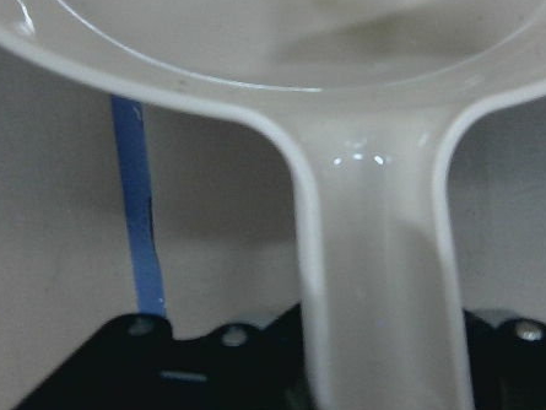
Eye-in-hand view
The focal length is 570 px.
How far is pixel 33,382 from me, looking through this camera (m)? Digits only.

0.211

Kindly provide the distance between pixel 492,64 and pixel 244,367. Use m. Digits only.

0.119

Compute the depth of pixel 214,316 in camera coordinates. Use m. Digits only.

0.212

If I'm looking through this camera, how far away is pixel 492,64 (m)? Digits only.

0.165

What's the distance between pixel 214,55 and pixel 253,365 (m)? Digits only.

0.108

